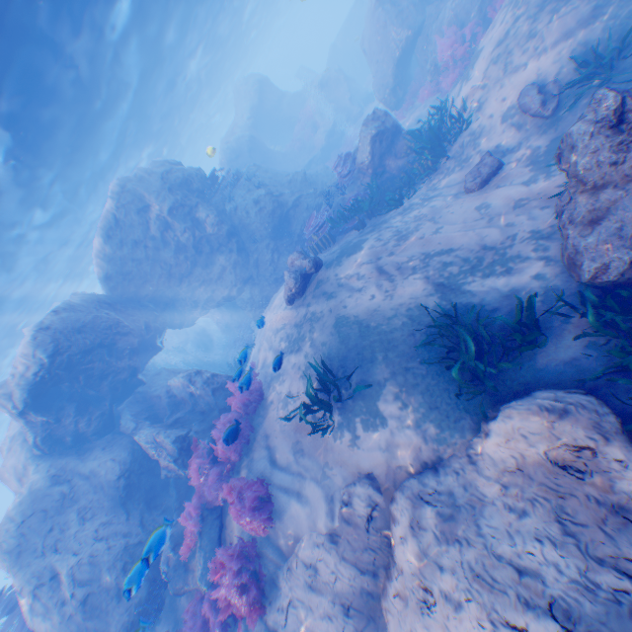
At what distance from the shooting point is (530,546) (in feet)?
12.8

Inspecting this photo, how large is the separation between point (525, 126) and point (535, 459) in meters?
8.65

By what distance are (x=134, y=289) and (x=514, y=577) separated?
15.5 meters

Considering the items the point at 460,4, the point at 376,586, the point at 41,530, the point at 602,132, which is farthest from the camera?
the point at 460,4

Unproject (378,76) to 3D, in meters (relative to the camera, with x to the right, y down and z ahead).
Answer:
(3.63, -13.85, 18.28)

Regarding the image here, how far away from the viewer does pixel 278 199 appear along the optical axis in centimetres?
1628

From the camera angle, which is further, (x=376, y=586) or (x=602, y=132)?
(x=376, y=586)

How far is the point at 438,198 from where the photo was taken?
984 cm

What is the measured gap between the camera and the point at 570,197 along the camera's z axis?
16.6ft

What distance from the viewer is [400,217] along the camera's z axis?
1041 centimetres

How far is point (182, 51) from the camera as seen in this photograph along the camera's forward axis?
20531mm

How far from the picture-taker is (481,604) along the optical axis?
3.89 meters

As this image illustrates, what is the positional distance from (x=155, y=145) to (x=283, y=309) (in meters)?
24.1

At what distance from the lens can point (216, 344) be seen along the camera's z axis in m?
29.8

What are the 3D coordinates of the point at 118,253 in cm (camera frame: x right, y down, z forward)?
(-875, -278, 1403)

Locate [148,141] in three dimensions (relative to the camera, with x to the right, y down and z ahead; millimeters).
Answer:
(-12919, -13453, 24391)

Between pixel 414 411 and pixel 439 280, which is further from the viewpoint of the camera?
pixel 439 280

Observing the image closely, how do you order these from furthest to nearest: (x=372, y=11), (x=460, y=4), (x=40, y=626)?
(x=372, y=11) > (x=460, y=4) > (x=40, y=626)

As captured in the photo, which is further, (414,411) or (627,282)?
(414,411)

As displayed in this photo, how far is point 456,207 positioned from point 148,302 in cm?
1413

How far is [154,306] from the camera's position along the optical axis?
15.7 m

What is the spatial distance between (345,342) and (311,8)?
10395 centimetres

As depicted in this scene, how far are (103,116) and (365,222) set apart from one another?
575 inches
